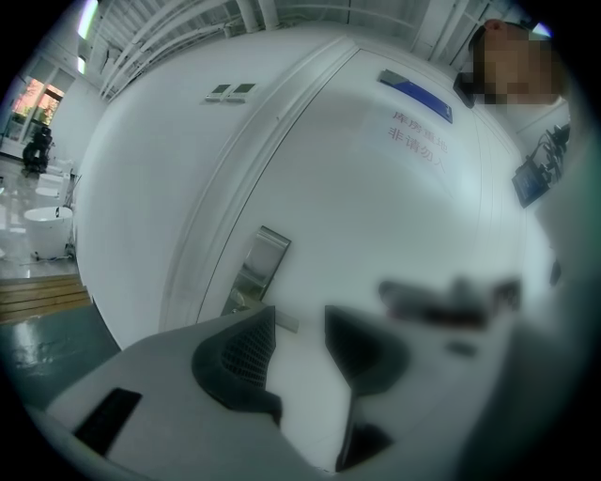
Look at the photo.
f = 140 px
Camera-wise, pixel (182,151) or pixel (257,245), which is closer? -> Pixel (257,245).
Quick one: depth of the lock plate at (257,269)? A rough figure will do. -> Roughly 273 millimeters.
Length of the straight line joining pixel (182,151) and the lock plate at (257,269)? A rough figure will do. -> Roughly 434 millimeters.
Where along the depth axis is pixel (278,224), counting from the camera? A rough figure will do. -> Roughly 285 millimeters.
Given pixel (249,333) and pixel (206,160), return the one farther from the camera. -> Pixel (206,160).
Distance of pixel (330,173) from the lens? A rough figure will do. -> Roughly 278 millimeters.
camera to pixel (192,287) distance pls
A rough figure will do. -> Roughly 287 millimeters.
